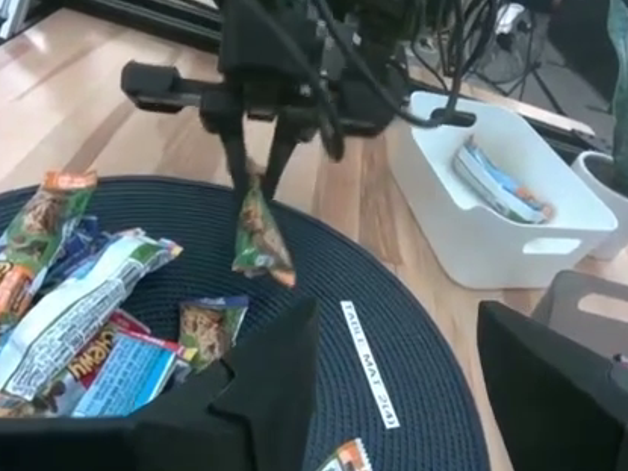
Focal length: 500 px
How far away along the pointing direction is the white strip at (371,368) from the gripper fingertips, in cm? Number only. 17.3
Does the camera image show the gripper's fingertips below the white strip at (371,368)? no
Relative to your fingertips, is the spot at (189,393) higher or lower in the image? lower
